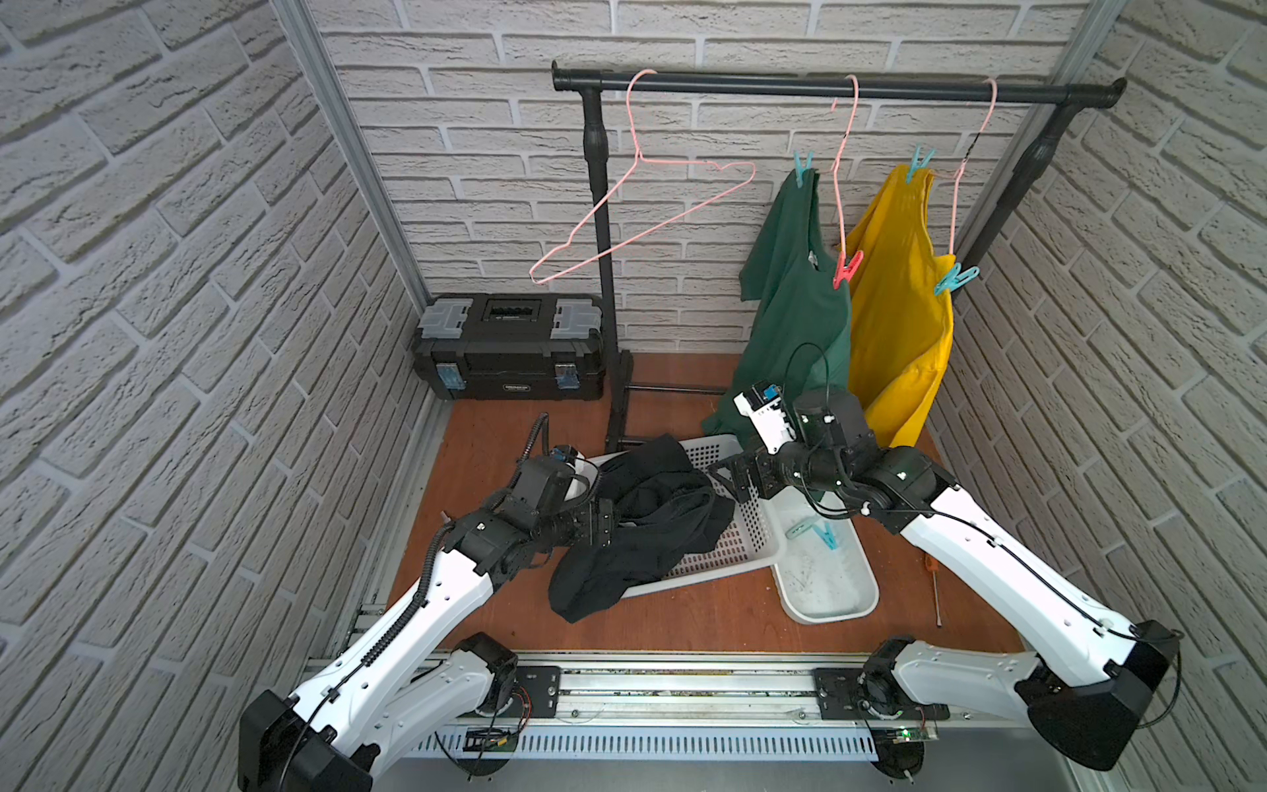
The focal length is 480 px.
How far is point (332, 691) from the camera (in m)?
0.41
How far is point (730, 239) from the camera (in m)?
1.03
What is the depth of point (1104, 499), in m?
0.71
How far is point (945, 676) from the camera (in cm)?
56.9
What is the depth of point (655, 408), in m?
1.13
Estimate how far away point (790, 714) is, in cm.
74.3
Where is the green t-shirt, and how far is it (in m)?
(794, 304), 0.729 m
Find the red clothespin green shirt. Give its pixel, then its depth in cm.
(846, 270), 57.2 cm
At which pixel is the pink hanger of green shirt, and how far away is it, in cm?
(837, 189), 61.3 cm
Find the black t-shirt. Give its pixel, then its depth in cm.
(654, 495), 88.5 cm
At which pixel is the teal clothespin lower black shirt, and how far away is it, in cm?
(824, 530), 93.3 cm
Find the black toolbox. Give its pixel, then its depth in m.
(514, 346), 1.007 m
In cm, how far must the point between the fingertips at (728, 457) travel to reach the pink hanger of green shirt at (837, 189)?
39.1
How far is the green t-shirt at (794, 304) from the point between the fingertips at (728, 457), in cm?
25.3
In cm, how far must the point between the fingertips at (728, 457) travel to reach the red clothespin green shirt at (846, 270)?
30.6
